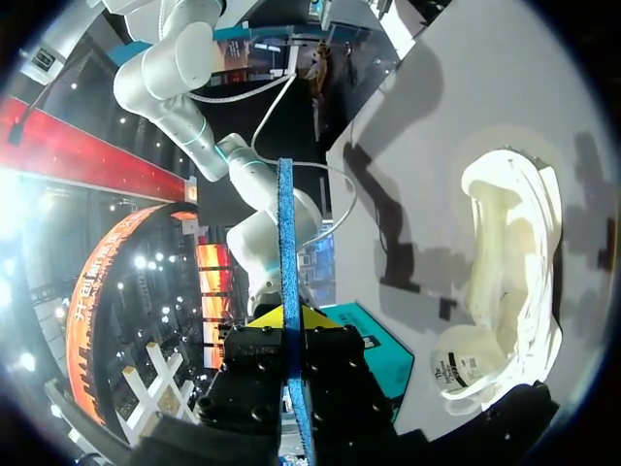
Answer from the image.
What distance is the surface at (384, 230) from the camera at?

47.2 cm

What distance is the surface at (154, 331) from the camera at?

410.6 cm

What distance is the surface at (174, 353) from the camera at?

449.6 cm

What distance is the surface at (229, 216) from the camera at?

207.2 cm

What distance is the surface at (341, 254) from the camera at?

84.1 cm

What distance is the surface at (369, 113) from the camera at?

45.7 cm

